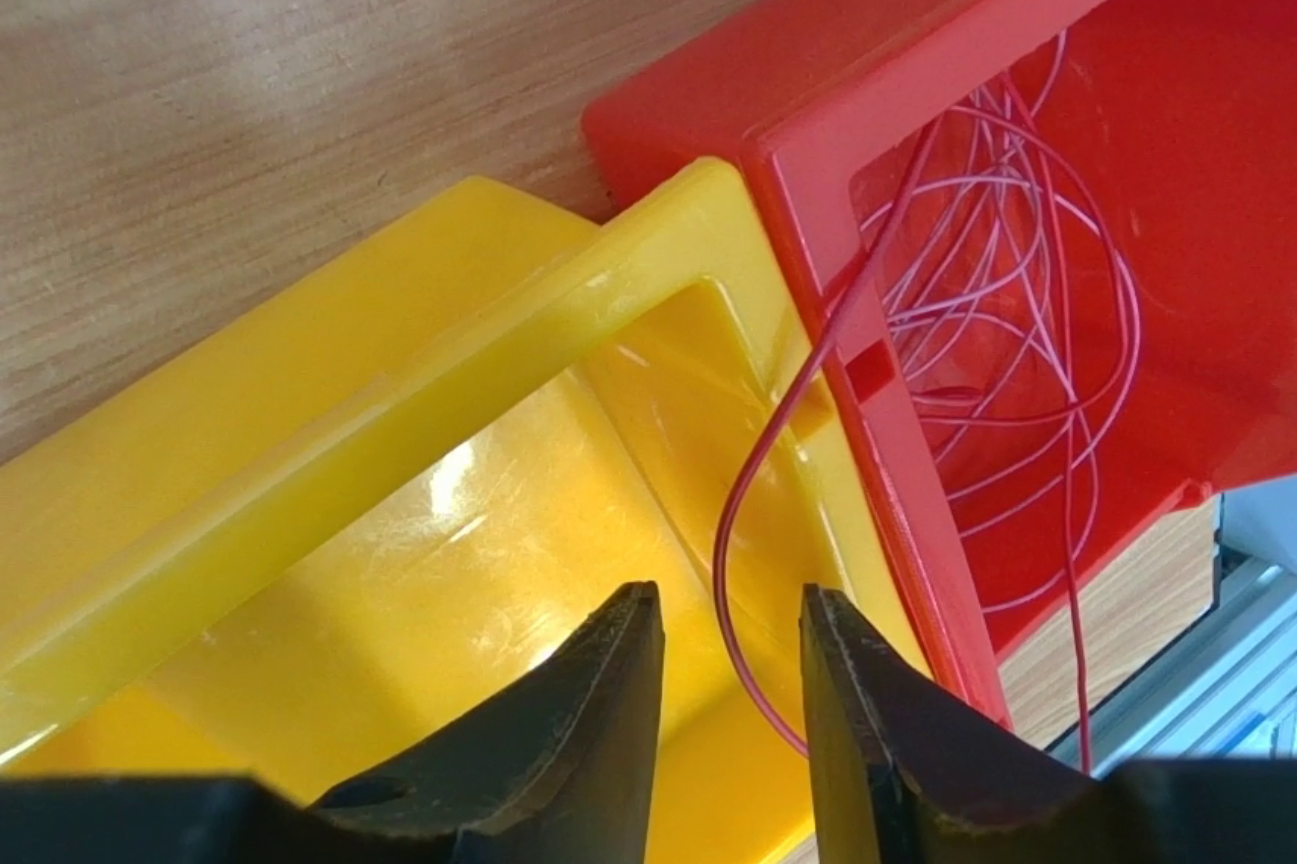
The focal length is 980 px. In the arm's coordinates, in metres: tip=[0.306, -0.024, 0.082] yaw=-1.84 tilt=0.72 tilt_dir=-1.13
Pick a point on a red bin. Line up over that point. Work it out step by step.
Red bin: pixel (1237, 137)
Spot straight below the gripper: (555, 465)
Offset right in the image: about 0.122 m
Offset up in the image: about 0.061 m
Image right, in the arm's axes = (cos(yaw), sin(yaw)) = (cos(-1.84), sin(-1.84)) = (-0.266, -0.964)
Image up, in the arm's axes = (-sin(yaw), cos(yaw)) = (0.964, -0.266)
Move = offset right * image right + offset up * image up = 0.122 * (-0.266, -0.964) + 0.061 * (0.964, -0.266) = (0.026, -0.134) m
Goal = tip + move = (0.306, -0.024) + (0.026, -0.134) = (0.332, -0.158) m
Distance to move = sqrt(0.026^2 + (-0.134)^2) = 0.136 m
Lined up already (within 0.02 m)? 0.136 >= 0.02, so no
